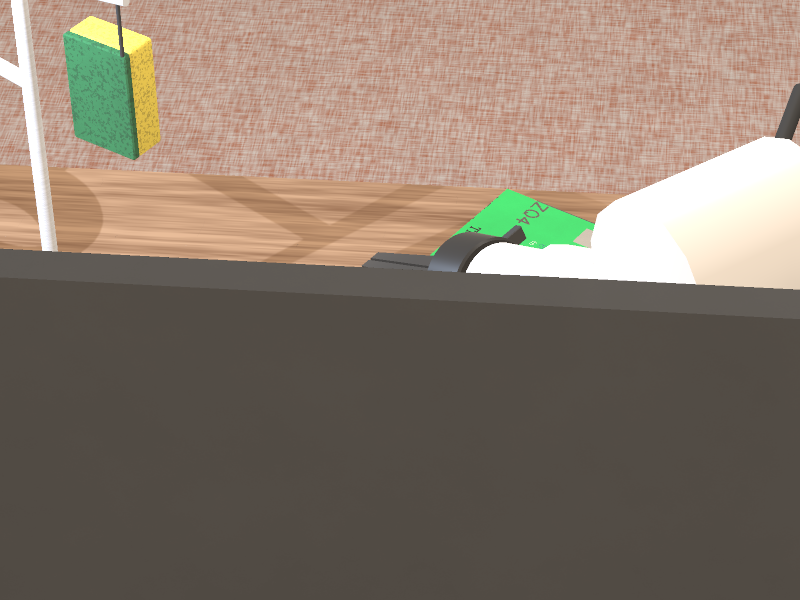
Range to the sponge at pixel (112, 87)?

1.75 m.

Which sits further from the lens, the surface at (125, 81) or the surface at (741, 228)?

That's the surface at (125, 81).

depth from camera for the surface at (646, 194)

The surface at (646, 194) sits about 1.24 m away.

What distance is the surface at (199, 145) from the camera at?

About 3.34 m.

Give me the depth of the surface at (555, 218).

2.08 m or so.

